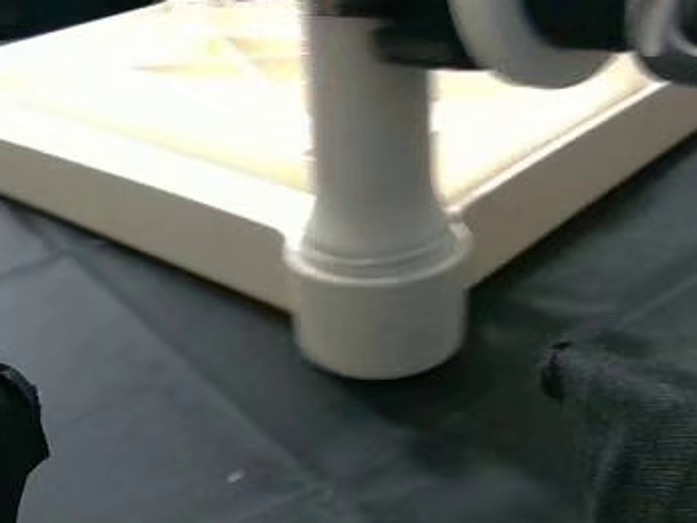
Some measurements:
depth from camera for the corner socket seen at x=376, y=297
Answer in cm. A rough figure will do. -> Looks like 22 centimeters.
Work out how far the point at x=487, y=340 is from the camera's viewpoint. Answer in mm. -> 237 millimeters, roughly.
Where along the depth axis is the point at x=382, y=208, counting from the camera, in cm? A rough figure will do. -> I'd say 21 centimeters.
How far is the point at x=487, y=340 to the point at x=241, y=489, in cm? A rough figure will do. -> They're about 9 centimeters apart.
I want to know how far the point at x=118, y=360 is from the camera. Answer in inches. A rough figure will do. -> It's 9 inches away.
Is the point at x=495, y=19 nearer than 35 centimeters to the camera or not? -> Yes
